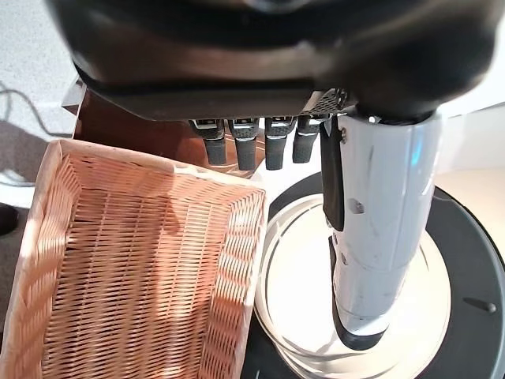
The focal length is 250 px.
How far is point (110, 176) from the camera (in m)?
0.229
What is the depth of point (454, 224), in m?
0.277
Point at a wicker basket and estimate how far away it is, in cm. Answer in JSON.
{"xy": [137, 268], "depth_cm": 27.3}
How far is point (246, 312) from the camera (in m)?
0.306
